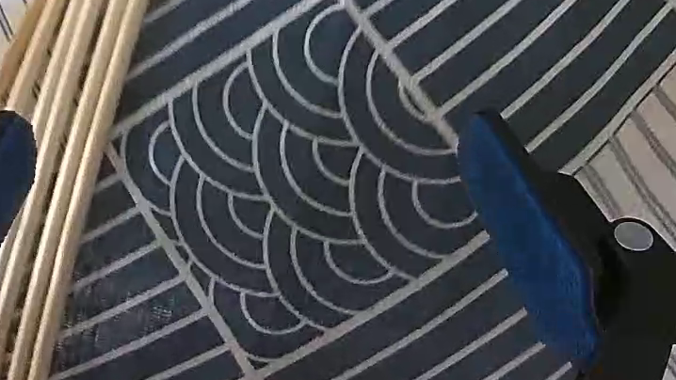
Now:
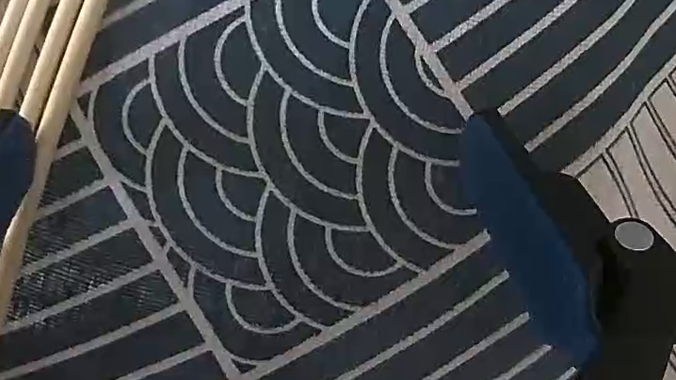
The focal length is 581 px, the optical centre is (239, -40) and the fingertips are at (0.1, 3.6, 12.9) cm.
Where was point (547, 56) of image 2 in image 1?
[527, 77]
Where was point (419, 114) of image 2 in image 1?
[404, 139]
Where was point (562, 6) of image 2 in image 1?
[541, 27]
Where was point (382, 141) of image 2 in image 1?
[371, 165]
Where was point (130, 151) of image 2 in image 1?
[156, 182]
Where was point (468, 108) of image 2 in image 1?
[450, 131]
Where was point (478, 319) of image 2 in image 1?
[473, 319]
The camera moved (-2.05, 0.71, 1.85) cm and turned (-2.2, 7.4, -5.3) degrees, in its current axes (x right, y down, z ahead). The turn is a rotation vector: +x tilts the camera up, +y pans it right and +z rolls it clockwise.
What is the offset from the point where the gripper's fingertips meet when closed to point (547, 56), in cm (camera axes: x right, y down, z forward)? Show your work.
In image 1: (527, 77)
Lens distortion: large, but it mostly cancels out here
With the camera's turn undone = (527, 77) rotated by (2.2, -7.4, 5.3) degrees = (427, 70)
Shift in x = 427 - 547 = -120 px
Pixels from centre = 427 - 239 = 188 px
Depth = (focal length * move right - pixels from centre * move ahead) / shift = (581 * (-2.05) - 188 * 1.85) / (-120) = (-1191.05 - 347.8) / (-120) = -1538.85 / (-120) = 12.8 cm
Right of the camera: about 7.6 cm
Down from the camera: about 2.4 cm
Offset = (right, down, depth) - fingertips = (7.6, 2.4, 12.8) - (0.1, 3.6, 12.9) = (7.5, -1.2, -0.1) cm
Between the fingers? no
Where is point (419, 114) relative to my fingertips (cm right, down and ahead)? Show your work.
In image 1: (404, 139)
Lens distortion: large, but it mostly cancels out here
With the camera's turn undone = (404, 139) rotated by (2.2, -7.4, 5.3) degrees = (309, 121)
Shift in x = 309 - 419 = -110 px
Pixels from centre = 309 - 239 = 70 px
Depth = (focal length * move right - pixels from centre * move ahead) / shift = (581 * (-2.05) - 70 * 1.85) / (-110) = (-1191.05 - 129.5) / (-110) = -1320.55 / (-110) = 12.0 cm
Right of the camera: about 4.0 cm
Down from the camera: about 3.4 cm
Offset = (right, down, depth) - fingertips = (4.0, 3.4, 12.0) - (0.1, 3.6, 12.9) = (3.9, -0.2, -0.9) cm
Between the fingers? maybe
